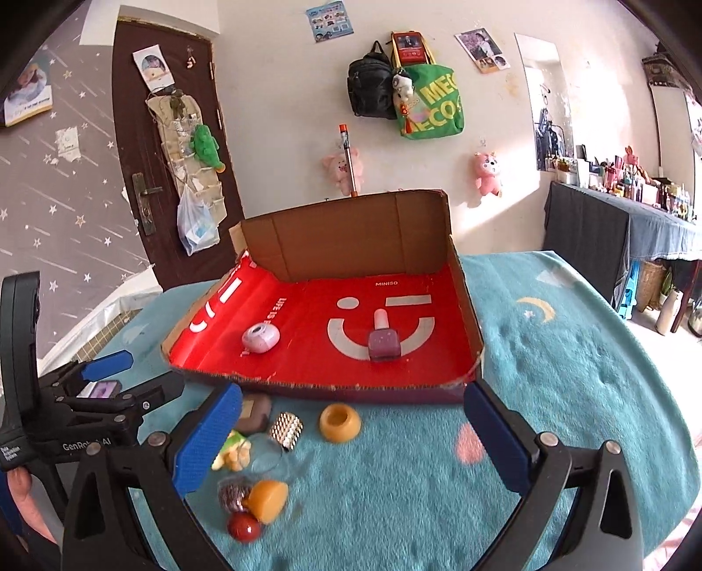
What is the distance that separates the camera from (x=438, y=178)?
1.262 m

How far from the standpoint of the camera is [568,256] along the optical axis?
106.5cm

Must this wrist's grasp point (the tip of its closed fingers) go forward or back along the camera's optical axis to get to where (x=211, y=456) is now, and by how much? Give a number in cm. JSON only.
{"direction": "back", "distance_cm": 5.5}

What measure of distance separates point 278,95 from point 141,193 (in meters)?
0.897

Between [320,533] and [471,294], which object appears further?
[471,294]

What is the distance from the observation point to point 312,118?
3.827 feet

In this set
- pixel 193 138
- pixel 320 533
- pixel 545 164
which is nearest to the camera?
pixel 320 533

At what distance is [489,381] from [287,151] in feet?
4.857

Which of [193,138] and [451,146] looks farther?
[451,146]

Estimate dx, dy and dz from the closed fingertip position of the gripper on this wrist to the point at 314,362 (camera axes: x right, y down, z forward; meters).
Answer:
(-0.044, 0.029, 0.174)

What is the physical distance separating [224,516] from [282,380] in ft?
0.533

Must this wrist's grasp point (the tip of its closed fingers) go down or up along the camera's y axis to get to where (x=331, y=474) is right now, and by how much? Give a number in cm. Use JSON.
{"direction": "down", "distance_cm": 10.1}

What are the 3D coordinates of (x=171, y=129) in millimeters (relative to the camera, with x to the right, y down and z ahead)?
(-800, -781, 802)

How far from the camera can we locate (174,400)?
27.7 cm

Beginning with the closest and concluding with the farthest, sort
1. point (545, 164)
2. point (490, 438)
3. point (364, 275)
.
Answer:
point (490, 438) < point (364, 275) < point (545, 164)

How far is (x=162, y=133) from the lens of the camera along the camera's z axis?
2.502 feet

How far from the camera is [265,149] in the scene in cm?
128.3

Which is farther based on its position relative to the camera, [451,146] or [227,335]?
[451,146]

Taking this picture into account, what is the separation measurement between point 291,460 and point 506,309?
1.034ft

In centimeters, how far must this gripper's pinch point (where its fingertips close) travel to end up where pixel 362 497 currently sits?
11.5

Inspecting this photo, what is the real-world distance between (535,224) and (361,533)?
5.591 ft

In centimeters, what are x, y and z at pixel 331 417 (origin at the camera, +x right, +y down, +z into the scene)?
(-1.7, 9.9, 22.4)

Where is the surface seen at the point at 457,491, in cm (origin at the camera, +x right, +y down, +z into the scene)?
(7.9, 13.8, 15.3)

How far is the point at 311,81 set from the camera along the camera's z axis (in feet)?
3.417

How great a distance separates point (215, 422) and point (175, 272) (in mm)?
1140

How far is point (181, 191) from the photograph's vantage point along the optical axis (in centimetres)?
94.5

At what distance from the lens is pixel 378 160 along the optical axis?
4.120 ft
